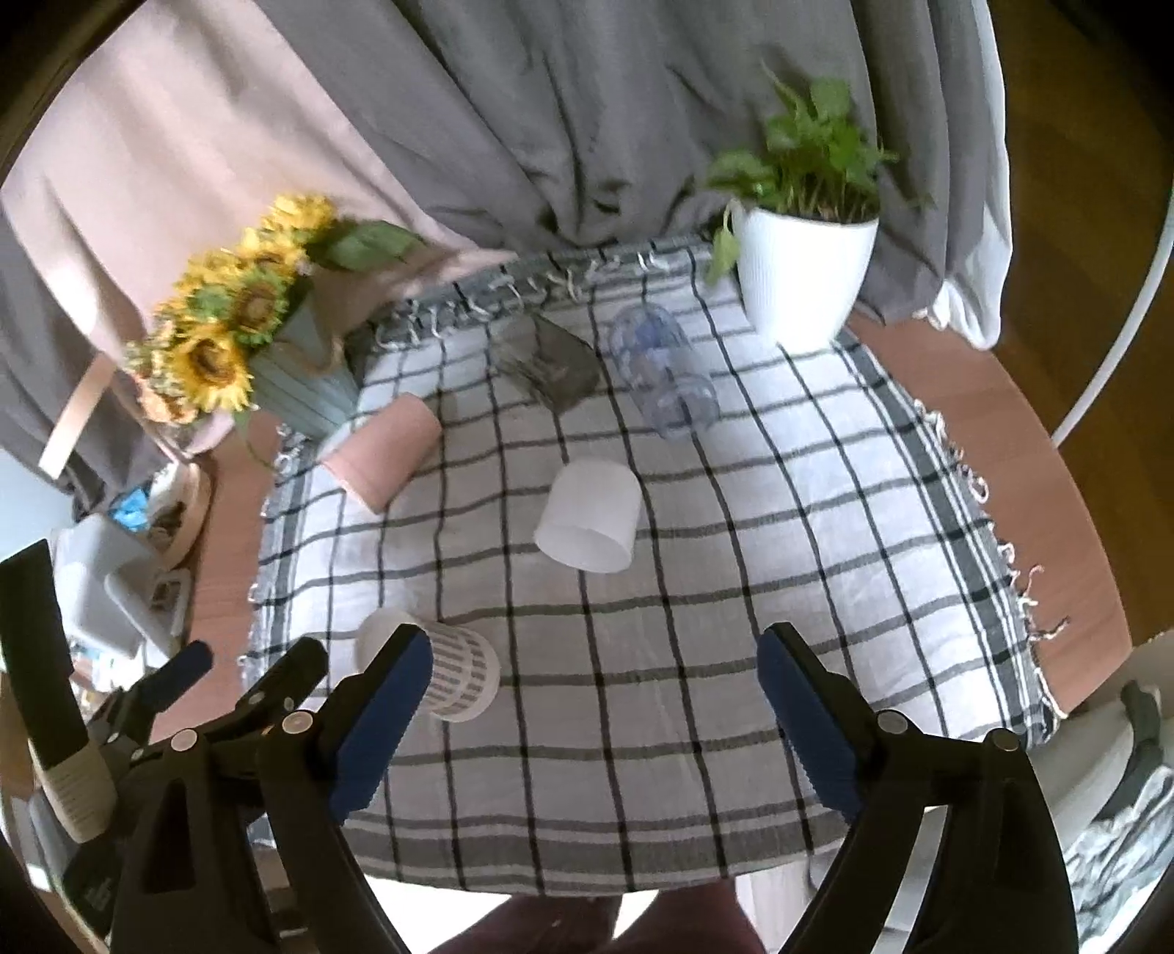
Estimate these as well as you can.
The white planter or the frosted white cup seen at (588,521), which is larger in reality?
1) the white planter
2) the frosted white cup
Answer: 1) the white planter
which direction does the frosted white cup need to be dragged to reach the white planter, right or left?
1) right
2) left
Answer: 1) right
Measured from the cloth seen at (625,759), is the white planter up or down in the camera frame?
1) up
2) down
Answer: 1) up
